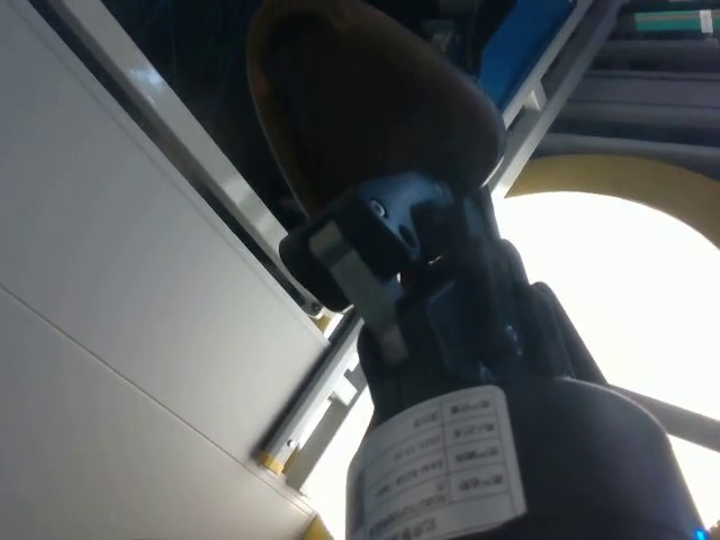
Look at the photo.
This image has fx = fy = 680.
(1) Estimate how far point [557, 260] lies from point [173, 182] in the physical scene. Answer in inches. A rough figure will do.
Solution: 49
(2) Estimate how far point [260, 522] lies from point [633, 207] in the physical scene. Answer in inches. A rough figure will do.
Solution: 58
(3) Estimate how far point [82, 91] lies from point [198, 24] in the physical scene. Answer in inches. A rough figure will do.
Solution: 64
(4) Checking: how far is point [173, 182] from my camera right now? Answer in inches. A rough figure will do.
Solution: 59
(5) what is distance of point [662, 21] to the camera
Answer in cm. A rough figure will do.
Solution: 248
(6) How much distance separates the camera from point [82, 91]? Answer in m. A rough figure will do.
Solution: 1.32
